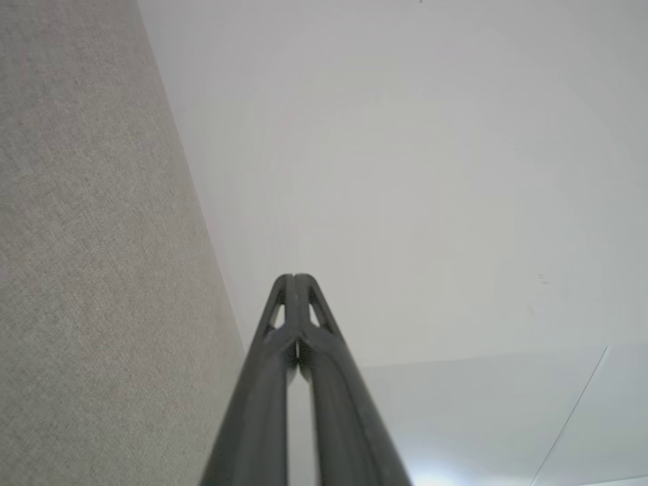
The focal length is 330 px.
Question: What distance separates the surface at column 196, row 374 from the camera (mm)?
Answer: 331

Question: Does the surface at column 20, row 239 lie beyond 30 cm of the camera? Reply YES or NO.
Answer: NO

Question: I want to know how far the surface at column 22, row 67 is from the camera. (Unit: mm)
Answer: 159

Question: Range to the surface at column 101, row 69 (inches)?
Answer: 8.9

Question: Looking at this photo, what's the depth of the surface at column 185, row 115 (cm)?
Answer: 51.3

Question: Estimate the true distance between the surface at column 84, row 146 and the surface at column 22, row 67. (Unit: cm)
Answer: 5.3

